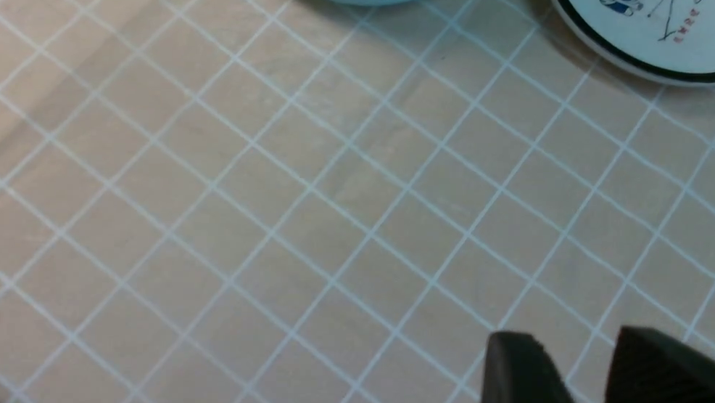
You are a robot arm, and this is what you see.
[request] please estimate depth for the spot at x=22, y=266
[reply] I'd say 37.8 cm.
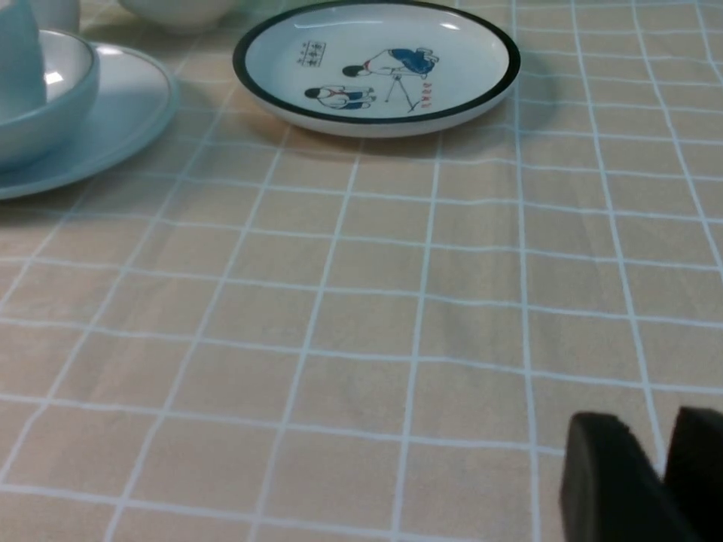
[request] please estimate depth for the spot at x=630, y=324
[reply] I'd say 30.9 cm.
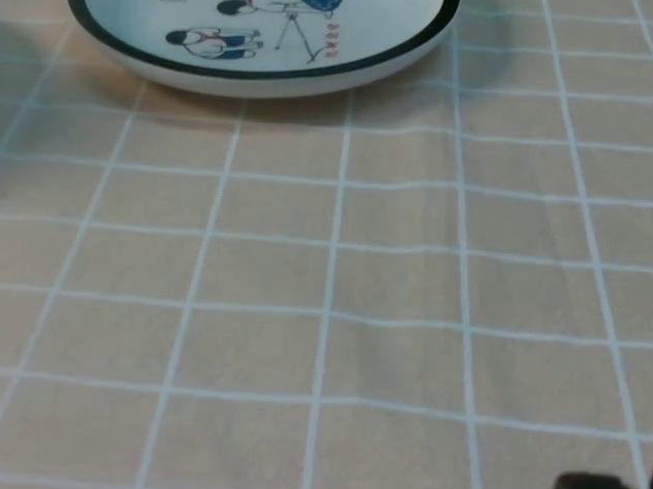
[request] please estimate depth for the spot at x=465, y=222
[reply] I'd say 36.8 cm.
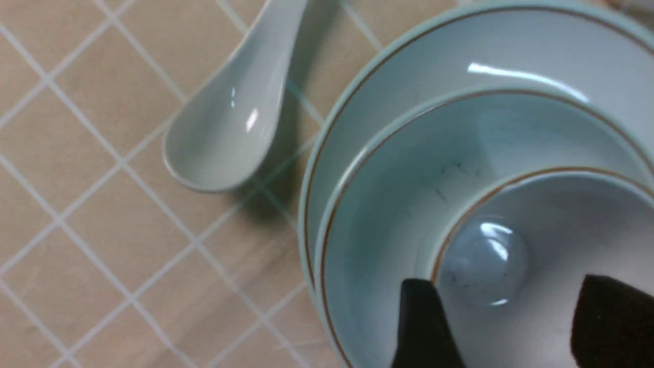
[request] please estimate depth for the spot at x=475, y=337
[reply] I'd say 19.7 cm.
